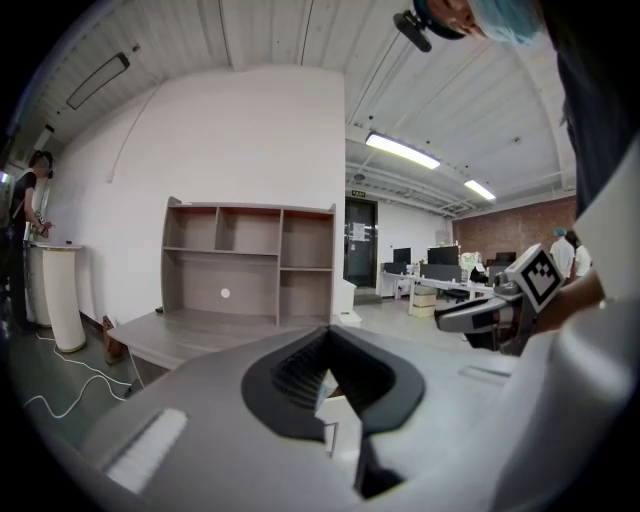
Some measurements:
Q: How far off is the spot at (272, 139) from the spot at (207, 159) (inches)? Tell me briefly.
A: roughly 16.6 inches
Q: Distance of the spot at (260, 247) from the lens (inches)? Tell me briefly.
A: 29.9 inches.
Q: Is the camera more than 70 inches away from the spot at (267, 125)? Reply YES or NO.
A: NO.
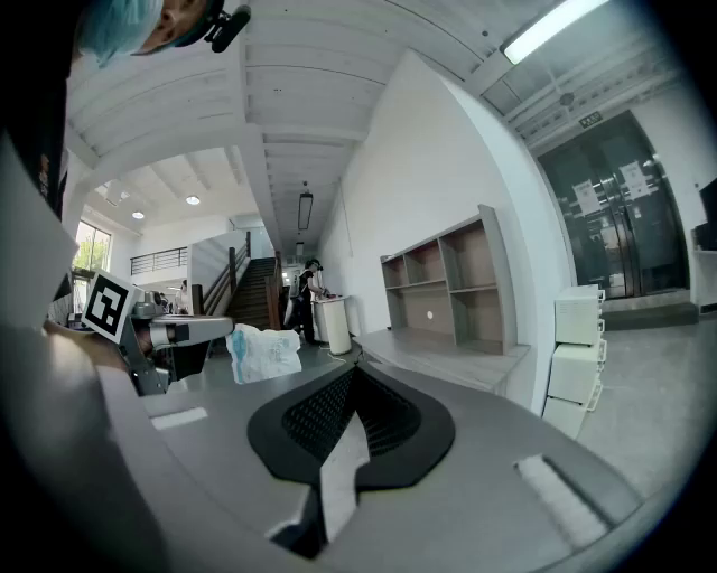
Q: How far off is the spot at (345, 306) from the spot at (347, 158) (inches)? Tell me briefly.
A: roughly 88.3 inches
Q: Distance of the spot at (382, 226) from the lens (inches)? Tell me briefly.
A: 58.7 inches.
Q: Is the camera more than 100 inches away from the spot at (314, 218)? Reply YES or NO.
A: YES.
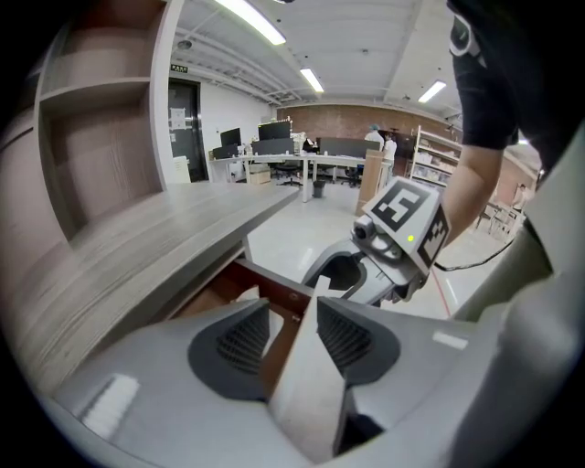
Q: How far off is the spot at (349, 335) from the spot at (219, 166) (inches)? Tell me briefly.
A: roughly 155.4 inches
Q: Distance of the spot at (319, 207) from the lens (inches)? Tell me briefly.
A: 84.3 inches.
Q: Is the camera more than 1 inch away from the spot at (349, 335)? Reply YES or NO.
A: YES.
